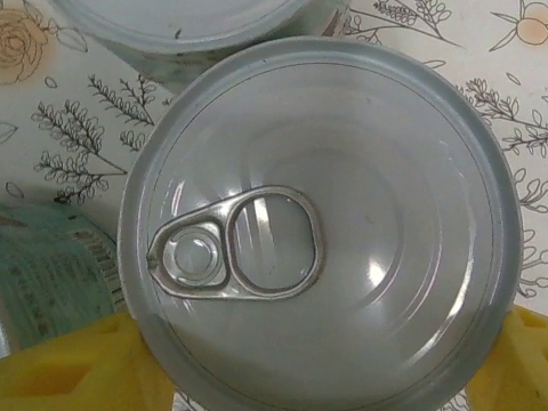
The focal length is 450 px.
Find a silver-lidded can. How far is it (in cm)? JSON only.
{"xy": [321, 240], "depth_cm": 8.3}
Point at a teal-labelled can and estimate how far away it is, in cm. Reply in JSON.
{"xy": [31, 276], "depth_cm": 9.6}
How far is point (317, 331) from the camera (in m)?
0.081
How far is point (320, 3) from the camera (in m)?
0.094
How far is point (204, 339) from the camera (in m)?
0.082
